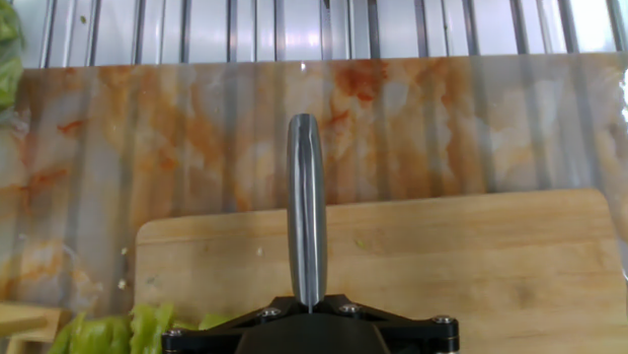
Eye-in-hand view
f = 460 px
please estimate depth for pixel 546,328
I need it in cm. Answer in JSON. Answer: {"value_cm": 30.8}
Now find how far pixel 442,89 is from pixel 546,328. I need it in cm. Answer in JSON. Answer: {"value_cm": 19.2}
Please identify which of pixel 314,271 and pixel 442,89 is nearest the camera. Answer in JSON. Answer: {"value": "pixel 314,271"}
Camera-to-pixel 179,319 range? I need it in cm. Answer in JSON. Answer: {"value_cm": 31.8}
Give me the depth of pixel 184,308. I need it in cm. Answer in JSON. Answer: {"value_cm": 32.0}
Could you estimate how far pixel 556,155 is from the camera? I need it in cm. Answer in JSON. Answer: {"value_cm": 35.6}
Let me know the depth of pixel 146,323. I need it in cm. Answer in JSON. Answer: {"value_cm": 30.1}
